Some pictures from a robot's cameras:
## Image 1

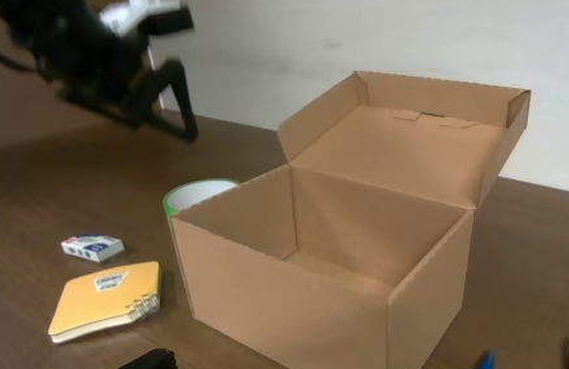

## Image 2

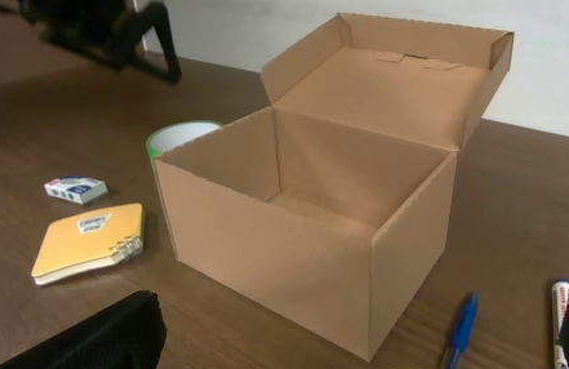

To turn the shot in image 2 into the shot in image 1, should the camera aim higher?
Yes
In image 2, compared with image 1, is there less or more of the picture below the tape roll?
More
